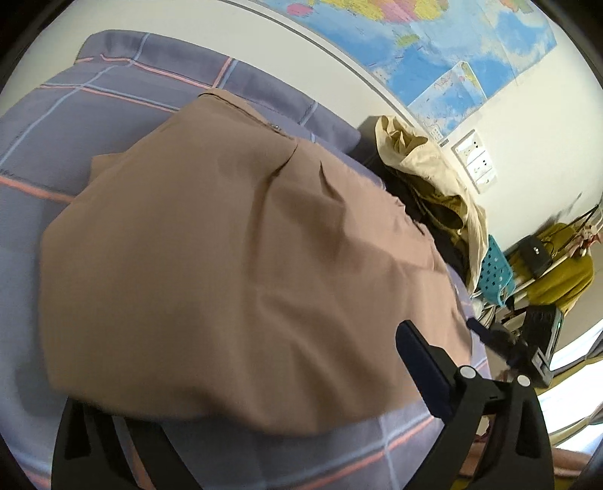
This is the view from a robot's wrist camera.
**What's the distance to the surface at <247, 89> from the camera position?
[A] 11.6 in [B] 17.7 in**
[A]

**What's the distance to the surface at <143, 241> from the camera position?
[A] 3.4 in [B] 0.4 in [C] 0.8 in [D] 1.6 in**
[A]

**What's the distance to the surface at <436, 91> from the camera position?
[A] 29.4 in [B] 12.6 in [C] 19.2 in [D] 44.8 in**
[B]

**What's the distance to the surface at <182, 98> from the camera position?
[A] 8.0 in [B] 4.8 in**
[A]

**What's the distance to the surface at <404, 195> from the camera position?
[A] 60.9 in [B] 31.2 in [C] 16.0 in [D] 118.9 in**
[C]

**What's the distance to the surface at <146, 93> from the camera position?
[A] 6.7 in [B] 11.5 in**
[A]

